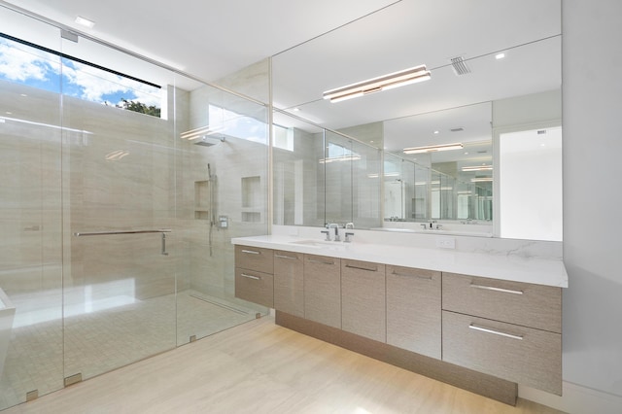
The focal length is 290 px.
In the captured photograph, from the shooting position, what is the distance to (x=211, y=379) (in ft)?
6.41

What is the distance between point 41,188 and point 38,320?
879 mm

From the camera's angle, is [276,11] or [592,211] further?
[276,11]

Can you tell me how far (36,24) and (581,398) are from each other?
4288 millimetres

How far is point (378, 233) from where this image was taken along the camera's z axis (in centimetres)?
243

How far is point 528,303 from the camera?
4.43 ft

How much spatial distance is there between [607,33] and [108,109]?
335cm

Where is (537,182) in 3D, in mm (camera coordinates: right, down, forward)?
(1348, -147, 1751)

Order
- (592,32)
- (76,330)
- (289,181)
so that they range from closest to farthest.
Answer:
(592,32), (76,330), (289,181)

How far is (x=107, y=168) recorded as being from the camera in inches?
91.0

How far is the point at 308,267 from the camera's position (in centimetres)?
220

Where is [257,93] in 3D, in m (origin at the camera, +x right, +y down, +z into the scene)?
(-0.60, -1.26, 3.27)

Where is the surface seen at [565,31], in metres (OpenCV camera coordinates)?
(1.47, -1.01, 1.70)

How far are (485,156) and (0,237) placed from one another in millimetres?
3148

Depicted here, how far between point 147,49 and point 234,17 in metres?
1.11

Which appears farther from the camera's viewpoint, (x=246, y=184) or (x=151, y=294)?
(x=246, y=184)

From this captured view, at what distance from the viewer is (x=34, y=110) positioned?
6.46 feet

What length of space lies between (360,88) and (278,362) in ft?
7.52

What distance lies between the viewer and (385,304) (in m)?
1.79

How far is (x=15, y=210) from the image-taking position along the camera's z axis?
193cm

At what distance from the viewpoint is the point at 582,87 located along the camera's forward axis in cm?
165

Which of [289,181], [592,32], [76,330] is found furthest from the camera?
[289,181]

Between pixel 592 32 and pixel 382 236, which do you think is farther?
pixel 382 236
